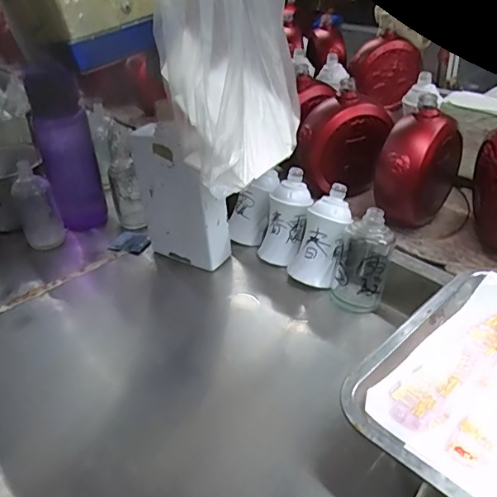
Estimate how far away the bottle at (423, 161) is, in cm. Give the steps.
Edges: (444, 112), (389, 223)
Physical size ≈ 15.2 cm
Apparent size = √((444 - 389)² + (223 - 112)²) = 124 px
Focal length ≈ 490 px
Depth = focal length · physical size / apparent size = 490 · 15.2 / 124 = 60.1 cm
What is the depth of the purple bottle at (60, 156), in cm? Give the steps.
Edges: (43, 60), (83, 231)
Physical size ≈ 24.7 cm
Apparent size = √((83 - 43)² + (231 - 60)²) = 176 px
Depth = focal length · physical size / apparent size = 490 · 24.7 / 176 = 68.8 cm
